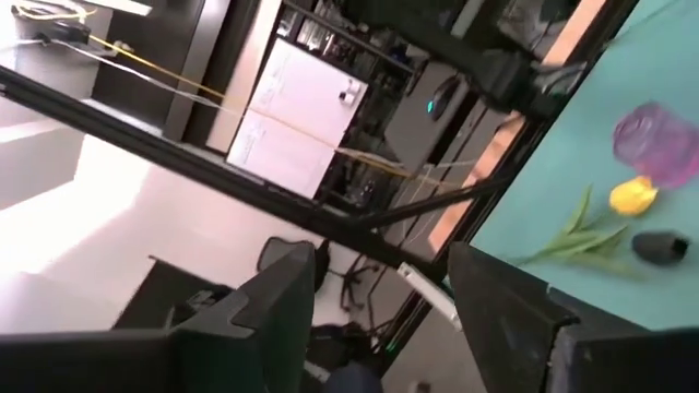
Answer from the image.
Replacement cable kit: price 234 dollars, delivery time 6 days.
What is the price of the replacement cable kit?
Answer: The replacement cable kit costs 234 dollars.
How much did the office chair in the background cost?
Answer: I can't tell what the chair cost from a photo.
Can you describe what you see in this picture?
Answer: A tilted view past my dark gripper fingers shows a teal tabletop with a yellow tulip, a purple container and a small dark object, with black metal framing, cables and an office chair in the room beyond.
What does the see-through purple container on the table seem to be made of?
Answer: It seems to be made of clear tinted plastic or glass.
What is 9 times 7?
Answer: It's 63.
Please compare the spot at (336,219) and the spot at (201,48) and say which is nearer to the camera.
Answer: the spot at (336,219)
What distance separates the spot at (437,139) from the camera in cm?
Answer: 101 cm
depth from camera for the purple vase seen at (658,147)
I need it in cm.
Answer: 35 cm
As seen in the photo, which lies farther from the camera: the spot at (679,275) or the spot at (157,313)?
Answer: the spot at (157,313)
